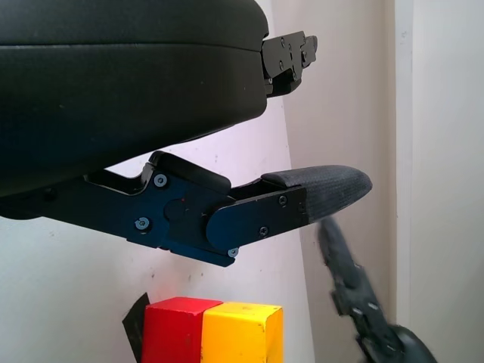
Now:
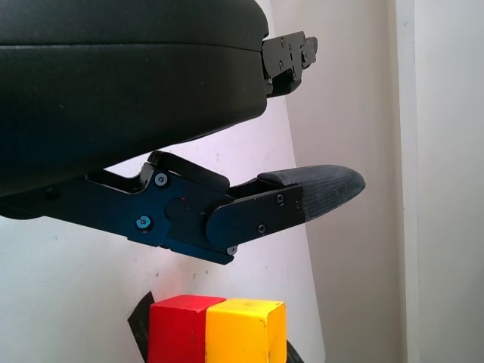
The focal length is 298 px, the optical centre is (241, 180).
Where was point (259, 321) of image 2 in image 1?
[257, 326]
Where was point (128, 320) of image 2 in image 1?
[122, 321]
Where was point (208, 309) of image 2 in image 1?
[205, 312]
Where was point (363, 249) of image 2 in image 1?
[356, 255]
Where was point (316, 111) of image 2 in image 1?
[313, 116]
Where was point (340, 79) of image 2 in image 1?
[338, 85]
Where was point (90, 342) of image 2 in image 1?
[84, 343]
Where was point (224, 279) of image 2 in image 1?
[220, 282]
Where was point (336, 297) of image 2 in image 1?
[328, 302]
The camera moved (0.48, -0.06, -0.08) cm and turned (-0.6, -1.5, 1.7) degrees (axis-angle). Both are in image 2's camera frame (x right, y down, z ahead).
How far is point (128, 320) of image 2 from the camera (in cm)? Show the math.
Match in image 1: (122, 321)
Lens distortion: small
With the camera's turn undone = (122, 321) rotated by (0.6, 1.5, -1.7) degrees = (136, 319)
Disparity in x = 136 - 128 = 8 px, too small to triangulate
Depth by eye ≈ 16.3 cm
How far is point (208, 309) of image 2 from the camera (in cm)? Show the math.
Match in image 1: (205, 312)
Lens distortion: small
With the camera's turn undone = (205, 312) rotated by (0.6, 1.5, -1.7) degrees = (217, 309)
Disparity in x = 217 - 208 = 9 px, too small to triangulate
Depth by eye ≈ 16.8 cm
